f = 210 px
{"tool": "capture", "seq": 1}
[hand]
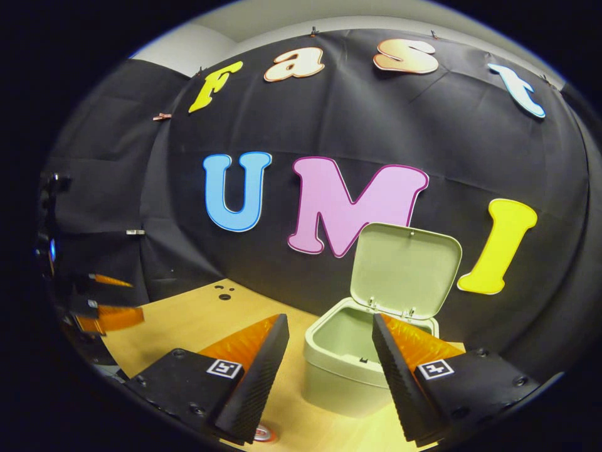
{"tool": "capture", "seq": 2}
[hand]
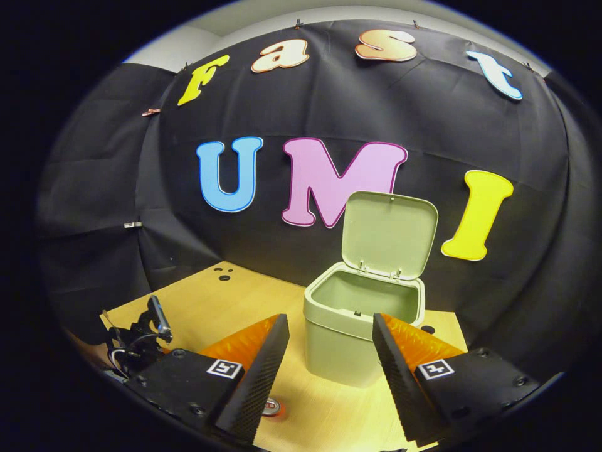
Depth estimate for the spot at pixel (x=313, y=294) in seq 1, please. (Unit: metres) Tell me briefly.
Roughly 0.64 m from the viewpoint.

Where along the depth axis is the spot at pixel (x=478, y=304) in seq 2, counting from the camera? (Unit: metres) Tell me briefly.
Around 0.45 m.

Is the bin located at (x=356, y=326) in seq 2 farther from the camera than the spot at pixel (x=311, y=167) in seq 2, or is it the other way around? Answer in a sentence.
I think the spot at pixel (x=311, y=167) in seq 2.

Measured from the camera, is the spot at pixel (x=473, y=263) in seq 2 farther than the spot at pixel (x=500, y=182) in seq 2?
yep

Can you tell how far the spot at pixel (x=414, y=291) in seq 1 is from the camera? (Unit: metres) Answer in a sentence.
That's 0.30 m.

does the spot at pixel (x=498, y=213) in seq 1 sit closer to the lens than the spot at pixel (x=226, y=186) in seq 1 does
yep

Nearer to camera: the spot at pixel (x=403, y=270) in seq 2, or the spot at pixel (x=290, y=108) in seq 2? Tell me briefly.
The spot at pixel (x=403, y=270) in seq 2, I think.

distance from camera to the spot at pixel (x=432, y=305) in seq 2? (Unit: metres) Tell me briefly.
Maybe 0.54 m.

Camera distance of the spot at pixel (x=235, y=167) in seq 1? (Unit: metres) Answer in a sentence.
I'd estimate 0.63 m.

